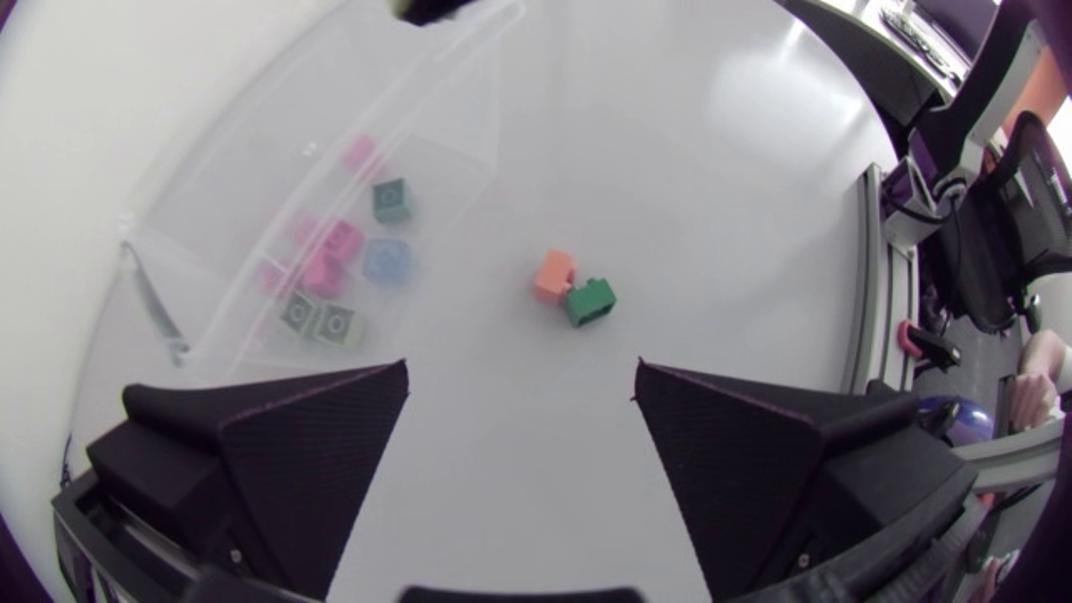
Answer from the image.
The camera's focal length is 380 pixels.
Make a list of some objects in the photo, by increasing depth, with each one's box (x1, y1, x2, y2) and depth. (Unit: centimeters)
1. pink toy block: [256, 261, 296, 298], 12.9 cm
2. pink toy block: [288, 213, 318, 246], 13.4 cm
3. pink toy block: [343, 136, 375, 171], 14.5 cm
4. pink toy block: [302, 251, 342, 298], 18.8 cm
5. pink toy block: [322, 219, 365, 261], 20.4 cm
6. teal toy block: [374, 178, 410, 224], 23.5 cm
7. green toy block: [563, 278, 616, 328], 26.3 cm
8. pink toy block: [533, 250, 576, 305], 27.0 cm

